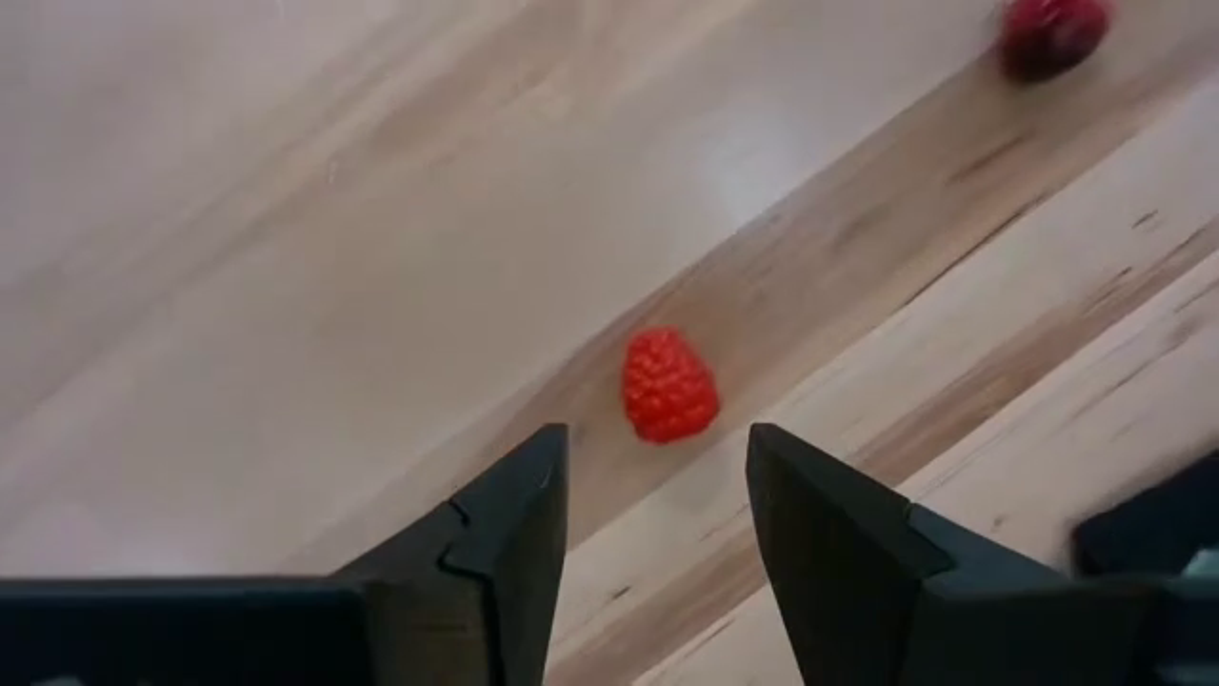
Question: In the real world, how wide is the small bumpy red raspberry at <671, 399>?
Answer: 2.1 cm

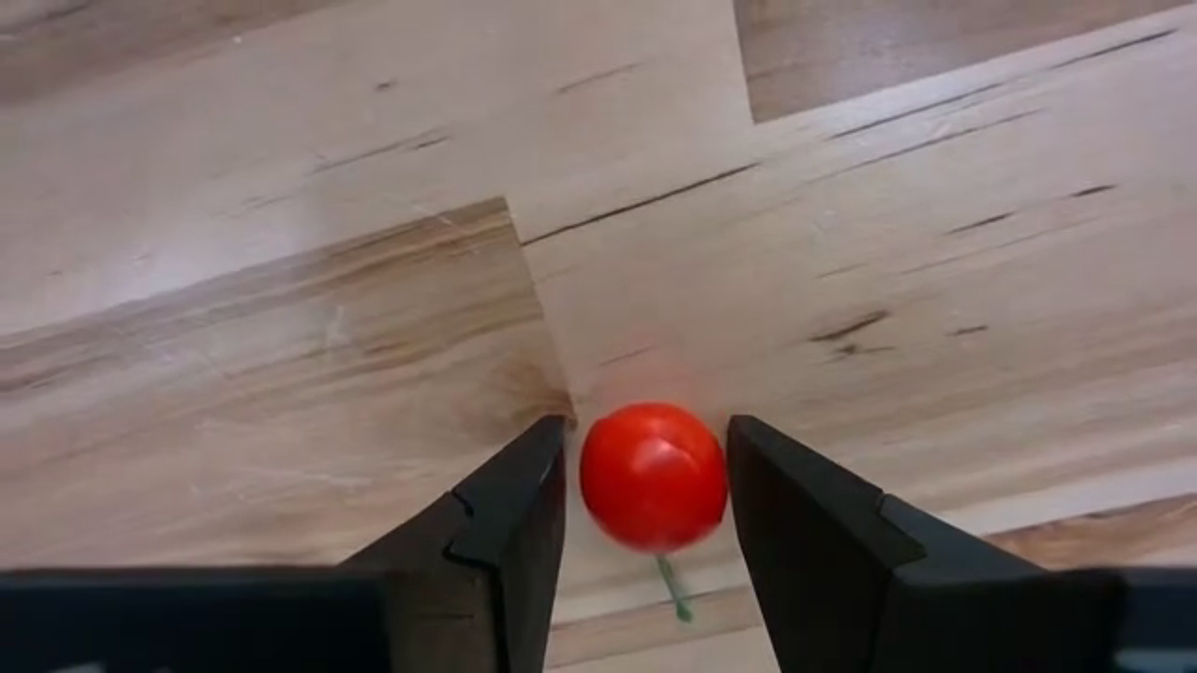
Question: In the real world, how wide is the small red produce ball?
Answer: 2.5 cm

